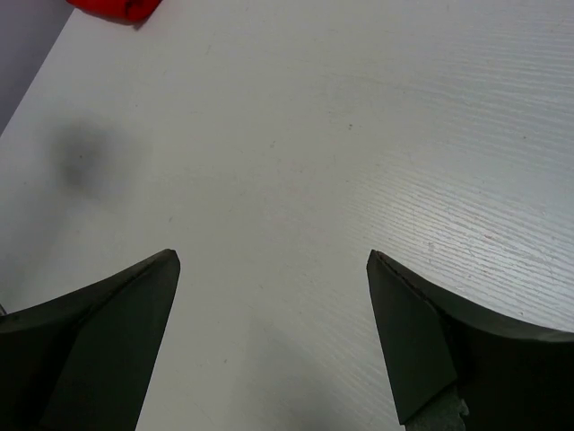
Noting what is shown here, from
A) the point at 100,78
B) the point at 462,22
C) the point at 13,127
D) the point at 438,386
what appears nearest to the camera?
the point at 438,386

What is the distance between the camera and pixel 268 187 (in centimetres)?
29.4

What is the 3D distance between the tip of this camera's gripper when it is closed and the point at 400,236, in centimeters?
11.7

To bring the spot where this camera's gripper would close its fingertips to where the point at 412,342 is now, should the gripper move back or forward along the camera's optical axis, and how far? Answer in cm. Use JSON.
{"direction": "back", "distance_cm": 5.0}

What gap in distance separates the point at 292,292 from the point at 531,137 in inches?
7.27

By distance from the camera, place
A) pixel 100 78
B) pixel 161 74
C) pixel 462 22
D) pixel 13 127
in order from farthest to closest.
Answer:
pixel 13 127
pixel 100 78
pixel 161 74
pixel 462 22

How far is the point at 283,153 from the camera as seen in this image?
0.297 meters

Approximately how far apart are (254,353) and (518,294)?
0.175 meters

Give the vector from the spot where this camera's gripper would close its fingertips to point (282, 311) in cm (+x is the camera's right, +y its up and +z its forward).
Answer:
(0.2, -4.9, 10.8)

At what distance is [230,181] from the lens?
1.036 ft

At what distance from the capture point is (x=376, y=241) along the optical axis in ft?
0.787

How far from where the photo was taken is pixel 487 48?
24.3cm

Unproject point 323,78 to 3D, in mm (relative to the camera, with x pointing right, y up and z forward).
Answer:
(31, 122, 302)

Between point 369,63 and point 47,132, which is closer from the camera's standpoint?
point 369,63

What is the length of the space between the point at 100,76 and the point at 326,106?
1.180 ft

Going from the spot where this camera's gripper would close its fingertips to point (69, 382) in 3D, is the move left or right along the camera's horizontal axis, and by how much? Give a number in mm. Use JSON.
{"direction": "left", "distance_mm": 41}

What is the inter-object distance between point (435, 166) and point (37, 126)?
56.9 cm

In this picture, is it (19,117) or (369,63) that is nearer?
(369,63)

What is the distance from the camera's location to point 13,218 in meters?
0.478

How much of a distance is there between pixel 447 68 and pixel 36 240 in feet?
1.597

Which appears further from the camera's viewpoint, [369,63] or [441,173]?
[369,63]

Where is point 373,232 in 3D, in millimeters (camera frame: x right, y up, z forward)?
(60, -8, 243)

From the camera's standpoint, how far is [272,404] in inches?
9.46

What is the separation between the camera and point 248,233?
0.290 meters

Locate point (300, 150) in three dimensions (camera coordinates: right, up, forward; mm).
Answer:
(10, 58, 291)

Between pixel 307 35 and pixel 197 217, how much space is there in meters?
0.197

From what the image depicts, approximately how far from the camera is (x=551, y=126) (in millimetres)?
211
